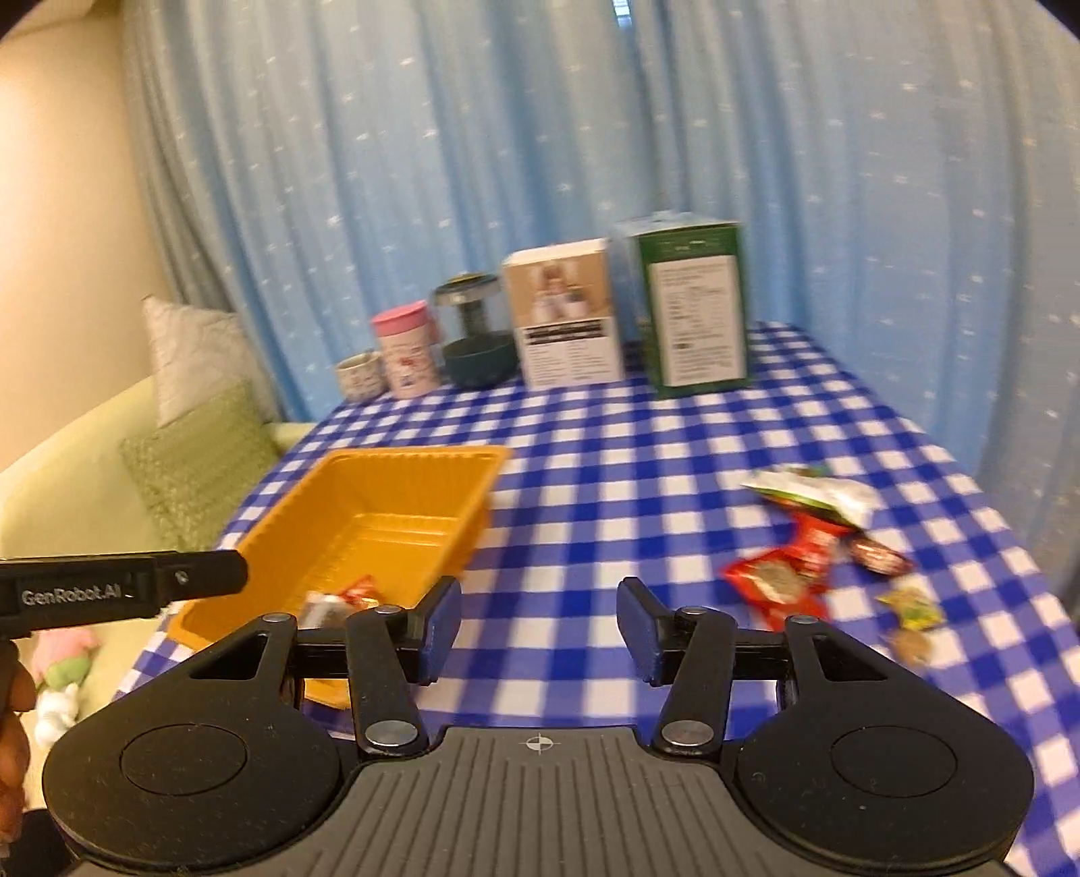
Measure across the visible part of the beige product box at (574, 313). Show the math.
Actual span ≈ 13.8 cm
Edge pixels: (513, 322), (613, 309)
Apparent span = sqrt((613 - 513)^2 + (322 - 309)^2) = 101 px
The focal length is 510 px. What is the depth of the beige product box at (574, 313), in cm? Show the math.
Distance = focal length * actual span / apparent span = 510 * 13.8 / 101 = 69.7 cm
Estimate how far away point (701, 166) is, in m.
0.709
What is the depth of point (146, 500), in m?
1.092
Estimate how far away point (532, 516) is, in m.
0.465
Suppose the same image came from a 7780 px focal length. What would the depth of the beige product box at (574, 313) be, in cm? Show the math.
Distance = focal length * actual span / apparent span = 7780 * 13.8 / 101 = 1063.0 cm
